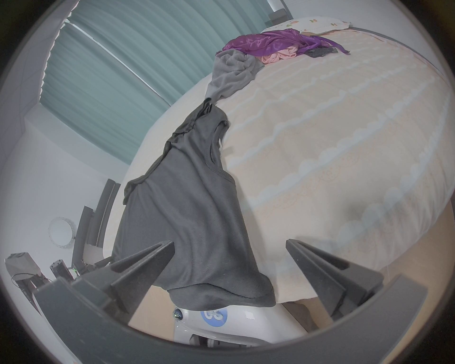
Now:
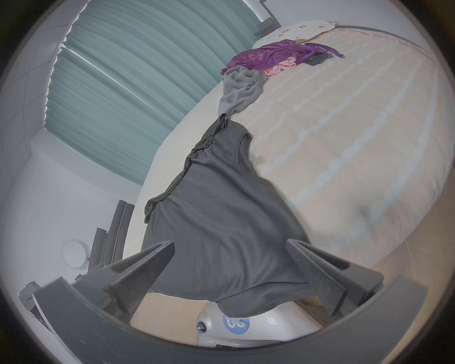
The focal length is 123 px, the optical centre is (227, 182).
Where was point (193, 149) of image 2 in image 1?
[174, 133]
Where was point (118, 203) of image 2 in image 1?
[106, 182]
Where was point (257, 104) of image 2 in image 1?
[244, 91]
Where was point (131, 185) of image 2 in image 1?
[120, 164]
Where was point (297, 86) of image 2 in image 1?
[289, 76]
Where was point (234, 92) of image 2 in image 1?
[222, 76]
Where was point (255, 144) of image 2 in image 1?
[229, 133]
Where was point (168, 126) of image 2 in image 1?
[162, 107]
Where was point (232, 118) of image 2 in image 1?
[217, 103]
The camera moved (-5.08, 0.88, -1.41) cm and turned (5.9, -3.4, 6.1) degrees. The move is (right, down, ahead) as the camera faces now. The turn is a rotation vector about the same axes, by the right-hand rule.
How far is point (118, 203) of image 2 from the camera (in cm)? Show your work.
Same point in image 1: (106, 182)
Lens distortion: too large to triangulate
Estimated depth ≈ 177.6 cm
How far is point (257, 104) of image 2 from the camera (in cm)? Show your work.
Same point in image 1: (244, 91)
Lens distortion: too large to triangulate
Estimated depth ≈ 32.8 cm
